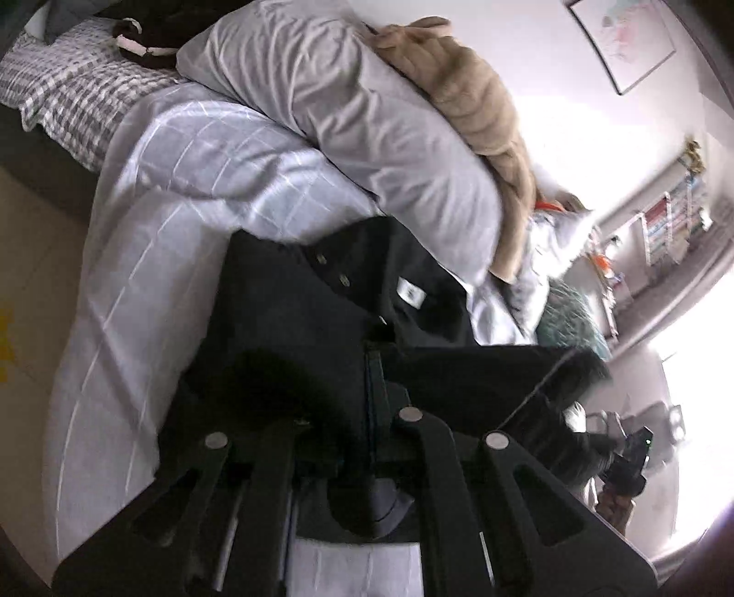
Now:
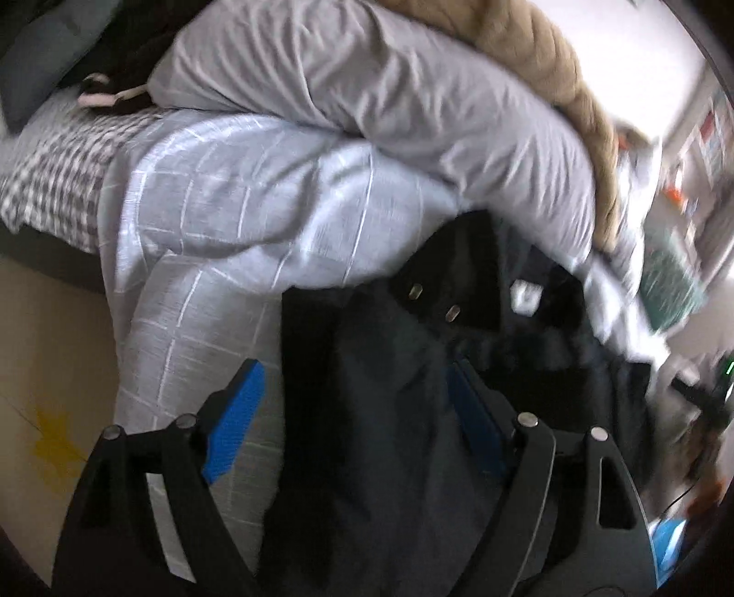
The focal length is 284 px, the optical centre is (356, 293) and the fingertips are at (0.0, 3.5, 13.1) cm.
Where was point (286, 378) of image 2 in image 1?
[220, 288]
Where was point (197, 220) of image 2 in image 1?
[187, 170]
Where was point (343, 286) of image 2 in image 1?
[275, 241]
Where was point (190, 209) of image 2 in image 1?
[184, 160]
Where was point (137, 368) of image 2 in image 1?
[119, 254]
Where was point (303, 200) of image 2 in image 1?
[262, 178]
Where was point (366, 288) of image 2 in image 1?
[288, 247]
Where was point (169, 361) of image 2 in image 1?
[145, 254]
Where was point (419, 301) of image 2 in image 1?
[324, 266]
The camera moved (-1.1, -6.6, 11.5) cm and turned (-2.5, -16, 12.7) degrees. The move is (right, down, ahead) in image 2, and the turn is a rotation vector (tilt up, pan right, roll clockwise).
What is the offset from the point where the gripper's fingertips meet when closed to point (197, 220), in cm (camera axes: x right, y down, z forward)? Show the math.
Same point in image 1: (187, 170)
Lens distortion: too large to triangulate
Depth ≈ 25.2 cm
Right of the camera ≈ -16.4 cm
Down from the camera ≈ -7.5 cm
Offset = (right, down, depth) − fingertips = (-16.4, -7.5, 25.2) − (0.0, 3.5, 13.1) = (-16.4, -11.0, 12.1) cm
If I closed now, would that point be between the fingertips? no
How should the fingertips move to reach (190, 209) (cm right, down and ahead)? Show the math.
Same point in image 1: (184, 160)
Lens distortion: too large to triangulate
Depth ≈ 25.1 cm
Right of the camera ≈ -17.5 cm
Down from the camera ≈ -8.9 cm
Offset = (right, down, depth) − fingertips = (-17.5, -8.9, 25.1) − (0.0, 3.5, 13.1) = (-17.5, -12.4, 12.0) cm
If I closed now, would that point be between the fingertips? no
